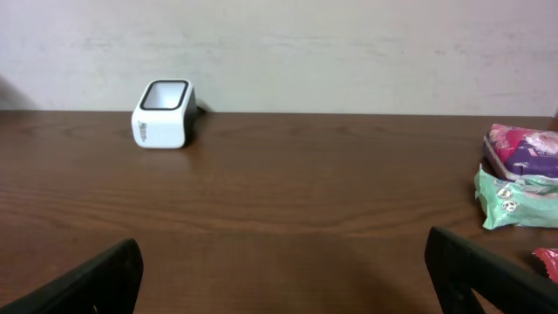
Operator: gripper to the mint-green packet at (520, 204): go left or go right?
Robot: Right.
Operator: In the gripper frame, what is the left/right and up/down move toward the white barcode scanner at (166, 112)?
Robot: 18.2 centimeters left, then 5.6 centimeters down.
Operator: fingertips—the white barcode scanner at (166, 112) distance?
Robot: 41.8 centimeters.
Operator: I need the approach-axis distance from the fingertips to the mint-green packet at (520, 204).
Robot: 19.1 centimeters.
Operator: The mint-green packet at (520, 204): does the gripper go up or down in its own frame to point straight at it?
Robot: Down.
